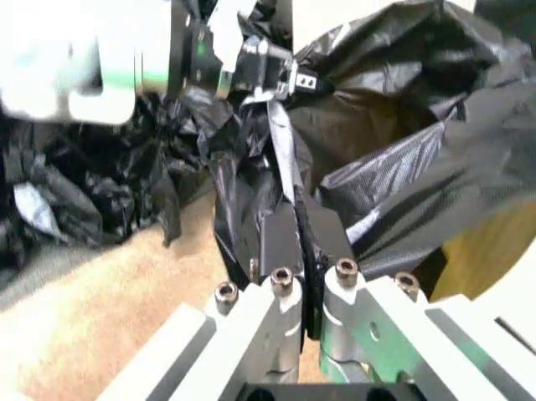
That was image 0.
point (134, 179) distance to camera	72.9 cm
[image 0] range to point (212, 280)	61.3 cm
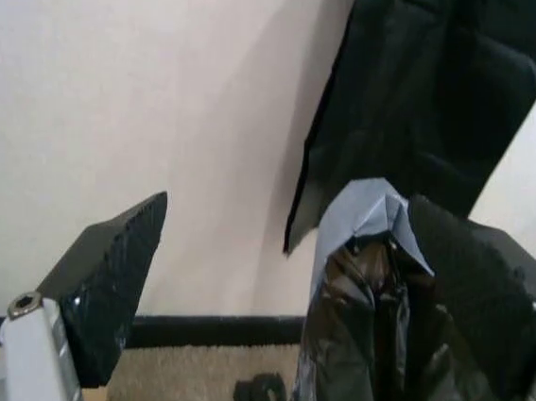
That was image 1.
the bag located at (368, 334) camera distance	23.9 cm
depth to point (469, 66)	37.0 cm
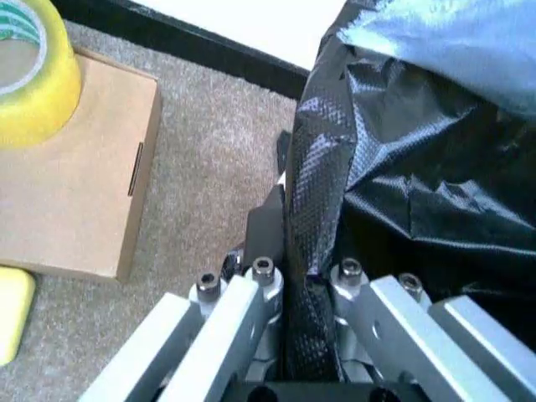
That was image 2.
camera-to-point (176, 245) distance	35.2 cm
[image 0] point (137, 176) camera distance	72.9 cm
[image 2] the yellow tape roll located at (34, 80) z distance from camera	24.9 cm
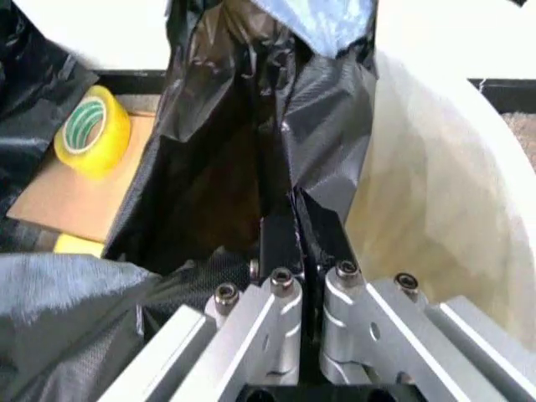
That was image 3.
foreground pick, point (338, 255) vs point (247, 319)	point (247, 319)
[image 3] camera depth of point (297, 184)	13.6 cm
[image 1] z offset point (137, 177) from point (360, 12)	9.0 cm
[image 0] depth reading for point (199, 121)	75.8 cm
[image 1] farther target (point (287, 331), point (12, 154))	point (287, 331)
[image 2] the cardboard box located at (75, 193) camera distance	27.9 cm
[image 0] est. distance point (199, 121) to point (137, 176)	19.8 cm
